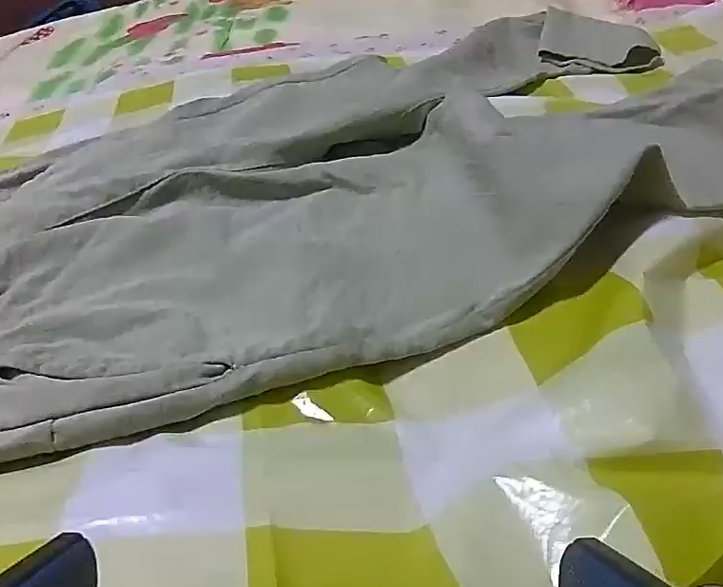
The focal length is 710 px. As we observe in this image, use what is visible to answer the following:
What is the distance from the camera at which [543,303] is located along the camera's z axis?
28.0 cm

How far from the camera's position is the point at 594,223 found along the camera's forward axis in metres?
0.31

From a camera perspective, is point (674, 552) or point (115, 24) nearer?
point (674, 552)

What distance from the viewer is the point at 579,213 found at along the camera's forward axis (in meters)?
0.31

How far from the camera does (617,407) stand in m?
0.22

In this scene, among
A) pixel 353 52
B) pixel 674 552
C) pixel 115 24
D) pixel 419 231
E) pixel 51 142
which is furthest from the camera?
pixel 115 24

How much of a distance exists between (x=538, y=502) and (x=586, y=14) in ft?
2.30

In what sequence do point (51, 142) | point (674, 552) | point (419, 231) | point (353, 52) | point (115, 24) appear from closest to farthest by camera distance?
1. point (674, 552)
2. point (419, 231)
3. point (51, 142)
4. point (353, 52)
5. point (115, 24)

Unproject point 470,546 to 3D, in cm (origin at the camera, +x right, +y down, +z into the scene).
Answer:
(3.2, 7.2, 19.1)

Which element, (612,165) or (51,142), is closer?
(612,165)

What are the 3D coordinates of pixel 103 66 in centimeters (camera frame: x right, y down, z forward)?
(-30.5, -28.0, 77.9)

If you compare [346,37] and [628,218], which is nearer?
[628,218]

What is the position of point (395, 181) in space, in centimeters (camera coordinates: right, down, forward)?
(1.7, -5.5, 34.3)

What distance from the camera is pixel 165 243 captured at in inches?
13.75

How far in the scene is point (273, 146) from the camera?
463mm

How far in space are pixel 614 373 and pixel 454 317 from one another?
0.06m

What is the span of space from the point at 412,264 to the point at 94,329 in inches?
5.56

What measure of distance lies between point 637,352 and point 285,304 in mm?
137

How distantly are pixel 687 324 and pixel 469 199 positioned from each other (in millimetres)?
118

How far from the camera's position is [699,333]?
0.835 feet

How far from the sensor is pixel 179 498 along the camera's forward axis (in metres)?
0.21

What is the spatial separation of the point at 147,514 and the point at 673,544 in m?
0.16

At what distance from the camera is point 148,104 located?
0.60m
